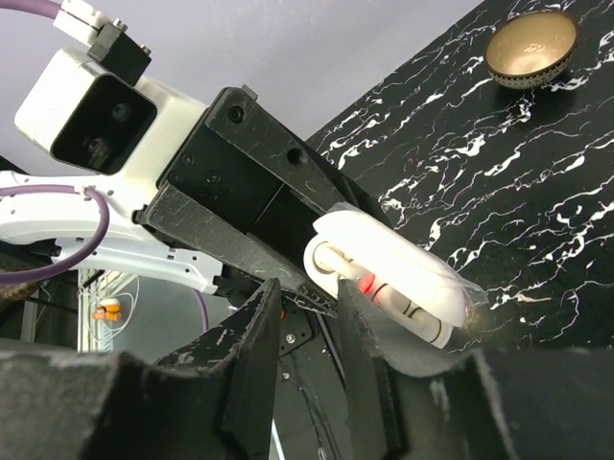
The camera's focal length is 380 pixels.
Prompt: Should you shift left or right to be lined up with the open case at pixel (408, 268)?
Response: I'd say right.

